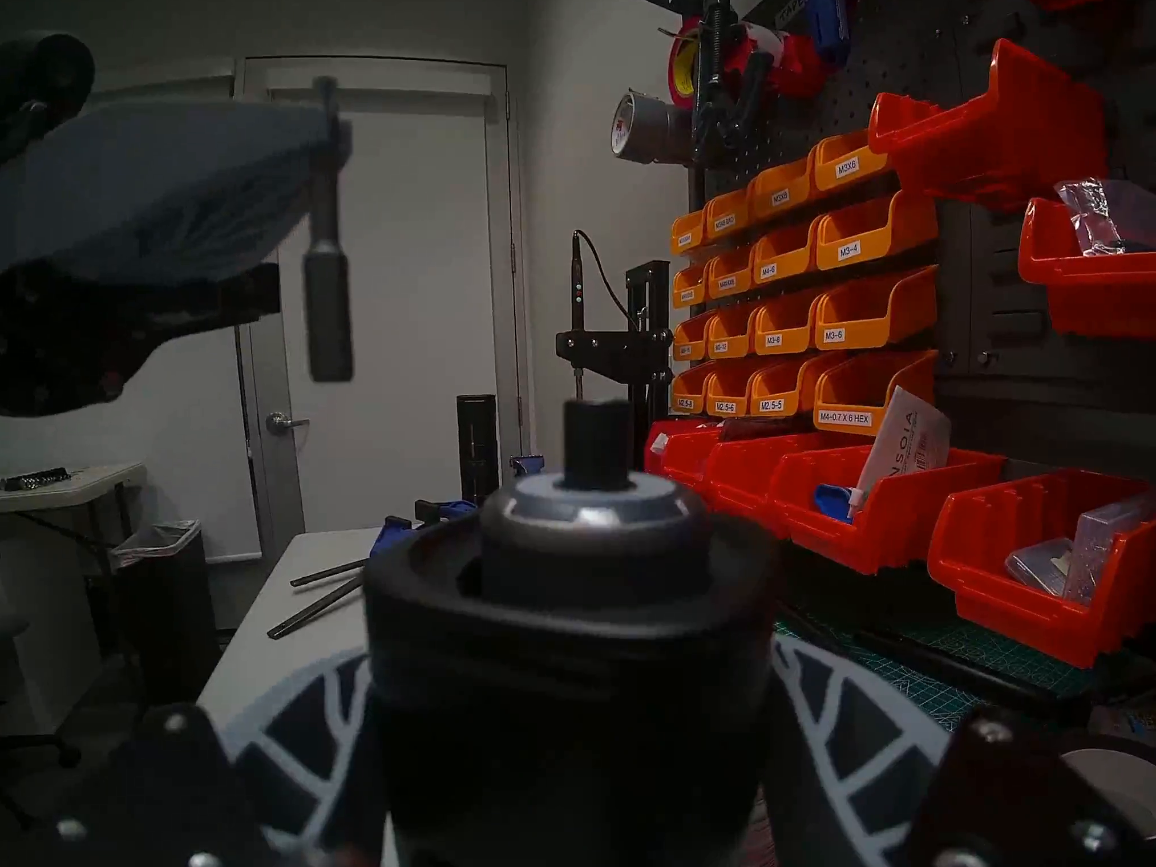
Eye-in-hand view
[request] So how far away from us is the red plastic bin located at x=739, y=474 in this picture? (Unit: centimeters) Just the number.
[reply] 54.0
